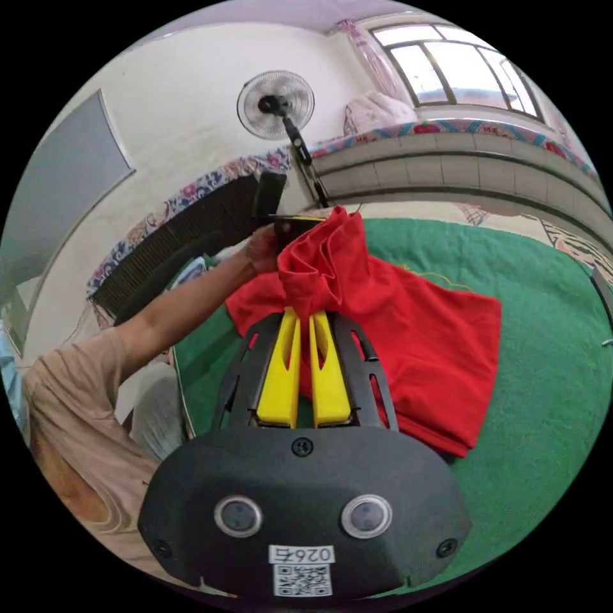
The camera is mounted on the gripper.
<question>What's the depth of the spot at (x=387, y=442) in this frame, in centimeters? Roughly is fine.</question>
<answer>4 centimeters.</answer>
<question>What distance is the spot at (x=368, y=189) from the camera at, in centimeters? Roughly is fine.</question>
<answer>116 centimeters.</answer>
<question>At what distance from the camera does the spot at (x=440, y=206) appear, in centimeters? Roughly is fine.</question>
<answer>50 centimeters.</answer>
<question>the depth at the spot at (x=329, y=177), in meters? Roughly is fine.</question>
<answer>1.27 meters.</answer>
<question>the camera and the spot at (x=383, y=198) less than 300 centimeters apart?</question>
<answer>Yes.</answer>
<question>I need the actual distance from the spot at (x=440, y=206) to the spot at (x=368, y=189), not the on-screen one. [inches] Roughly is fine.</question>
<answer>34 inches.</answer>
